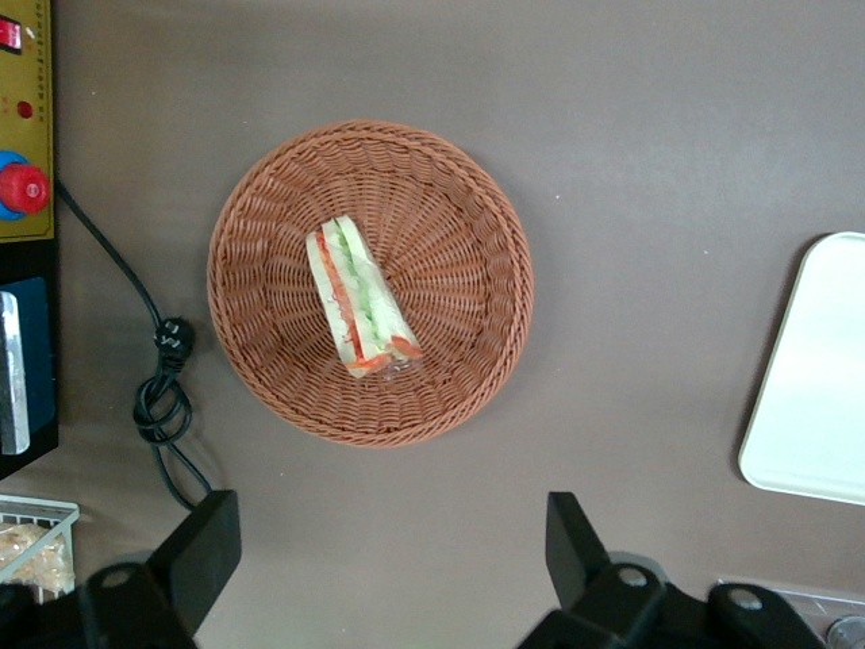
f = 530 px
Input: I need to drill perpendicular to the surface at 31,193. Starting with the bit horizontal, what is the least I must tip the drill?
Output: 11°
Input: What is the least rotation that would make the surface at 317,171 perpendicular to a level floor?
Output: 29°
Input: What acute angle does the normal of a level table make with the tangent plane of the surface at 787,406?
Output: 89°
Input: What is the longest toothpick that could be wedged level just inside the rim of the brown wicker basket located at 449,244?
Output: 0.275 meters
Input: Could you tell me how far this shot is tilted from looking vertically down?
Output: 13°
